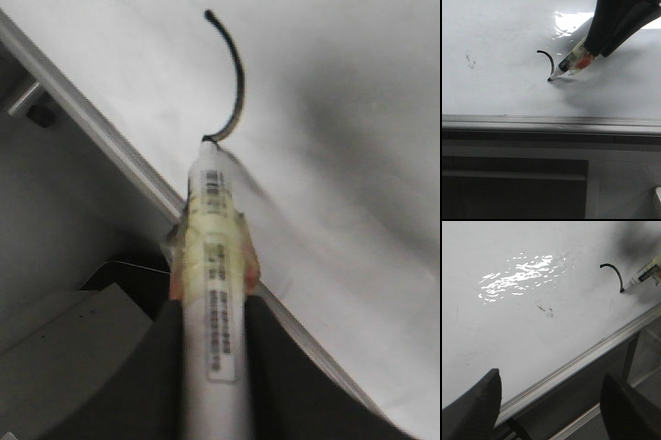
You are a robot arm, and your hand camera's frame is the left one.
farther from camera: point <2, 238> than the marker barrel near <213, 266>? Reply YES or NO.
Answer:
YES
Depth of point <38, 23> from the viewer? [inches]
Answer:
~8.0 in
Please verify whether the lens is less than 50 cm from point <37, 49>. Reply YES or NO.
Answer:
YES
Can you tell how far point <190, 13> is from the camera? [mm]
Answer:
~137 mm
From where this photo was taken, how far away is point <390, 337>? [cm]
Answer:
~15.7 cm
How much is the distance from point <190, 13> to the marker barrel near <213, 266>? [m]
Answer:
~0.079 m
